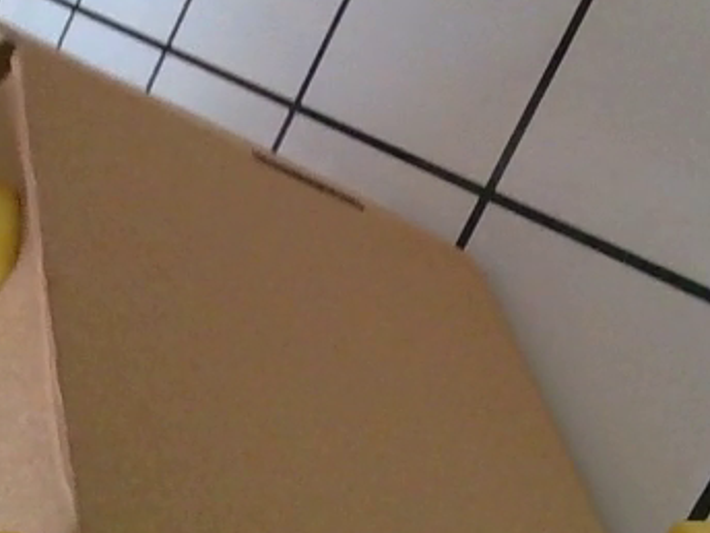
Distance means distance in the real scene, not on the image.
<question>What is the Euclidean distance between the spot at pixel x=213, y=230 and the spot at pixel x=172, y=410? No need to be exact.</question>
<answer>It's about 2 in.</answer>
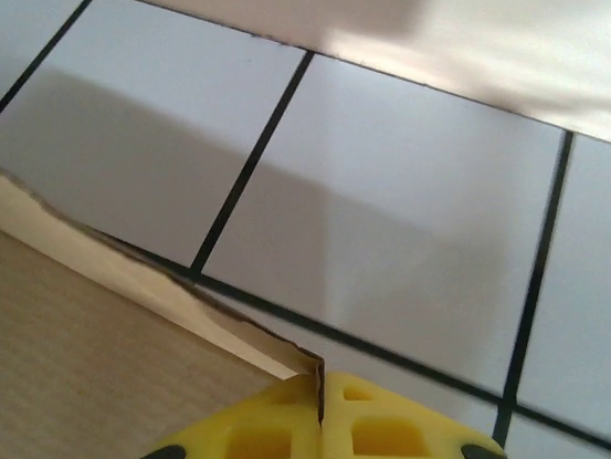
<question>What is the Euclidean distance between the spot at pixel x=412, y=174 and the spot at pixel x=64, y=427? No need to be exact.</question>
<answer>It's about 5 in.</answer>
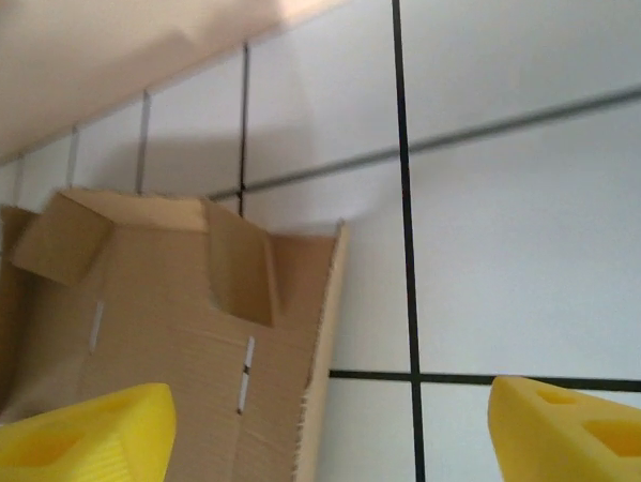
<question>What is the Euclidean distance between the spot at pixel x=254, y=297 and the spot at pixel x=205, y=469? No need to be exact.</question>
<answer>It's about 4 in.</answer>
